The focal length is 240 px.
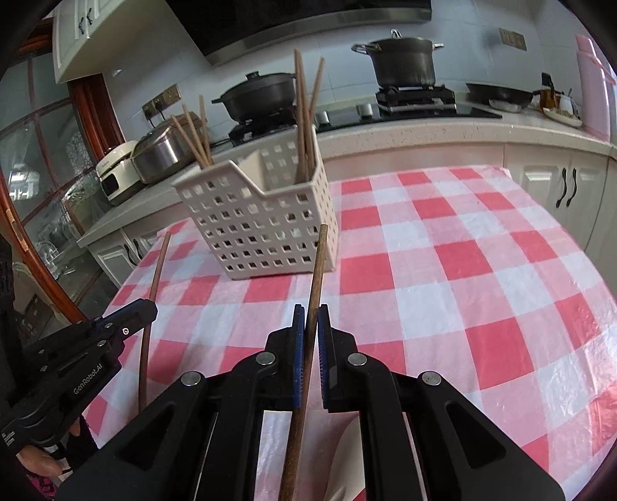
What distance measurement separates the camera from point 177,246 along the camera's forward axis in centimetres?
45.4

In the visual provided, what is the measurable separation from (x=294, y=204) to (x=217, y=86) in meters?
1.007

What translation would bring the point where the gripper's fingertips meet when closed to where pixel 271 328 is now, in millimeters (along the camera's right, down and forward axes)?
(-39, 36, 98)

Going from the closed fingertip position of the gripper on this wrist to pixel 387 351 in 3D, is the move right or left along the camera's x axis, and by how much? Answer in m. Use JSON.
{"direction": "right", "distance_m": 0.062}

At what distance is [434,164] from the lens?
41.4 cm

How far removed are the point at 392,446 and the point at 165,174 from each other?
927mm

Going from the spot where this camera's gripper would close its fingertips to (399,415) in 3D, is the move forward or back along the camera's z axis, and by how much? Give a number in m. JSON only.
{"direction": "back", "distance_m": 0.080}

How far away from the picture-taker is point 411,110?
511mm

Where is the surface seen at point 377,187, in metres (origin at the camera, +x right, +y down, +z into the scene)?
(0.122, -0.121, 0.405)

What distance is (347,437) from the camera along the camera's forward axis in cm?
12.8

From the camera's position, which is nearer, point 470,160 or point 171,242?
point 470,160

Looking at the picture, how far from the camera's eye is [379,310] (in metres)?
0.210

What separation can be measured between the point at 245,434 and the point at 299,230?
8.24 inches

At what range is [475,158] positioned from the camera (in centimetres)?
38.5

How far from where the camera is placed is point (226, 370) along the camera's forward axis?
0.198 m

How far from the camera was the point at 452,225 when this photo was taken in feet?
0.886

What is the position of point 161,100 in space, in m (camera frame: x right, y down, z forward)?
(-0.744, -0.771, 0.830)

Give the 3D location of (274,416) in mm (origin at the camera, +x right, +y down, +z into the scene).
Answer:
(-28, 127, 154)

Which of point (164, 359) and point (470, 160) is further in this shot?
point (470, 160)

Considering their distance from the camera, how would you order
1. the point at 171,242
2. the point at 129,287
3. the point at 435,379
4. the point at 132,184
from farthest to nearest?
1. the point at 132,184
2. the point at 171,242
3. the point at 129,287
4. the point at 435,379

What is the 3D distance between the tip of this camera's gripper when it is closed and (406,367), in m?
0.095

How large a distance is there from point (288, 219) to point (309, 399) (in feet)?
0.535

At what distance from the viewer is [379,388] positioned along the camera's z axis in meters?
0.061

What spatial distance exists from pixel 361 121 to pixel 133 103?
1259 millimetres

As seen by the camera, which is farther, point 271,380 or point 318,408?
point 318,408

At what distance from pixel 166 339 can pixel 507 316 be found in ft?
1.230

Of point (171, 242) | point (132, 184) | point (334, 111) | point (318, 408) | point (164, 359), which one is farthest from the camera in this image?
point (132, 184)
